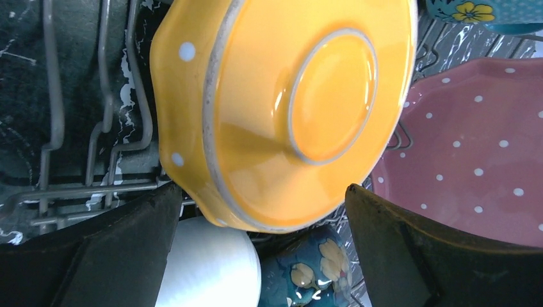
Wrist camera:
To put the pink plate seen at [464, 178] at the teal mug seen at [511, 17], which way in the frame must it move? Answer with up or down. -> up
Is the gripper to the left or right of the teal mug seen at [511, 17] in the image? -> left
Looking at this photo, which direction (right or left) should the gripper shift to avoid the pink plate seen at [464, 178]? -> left
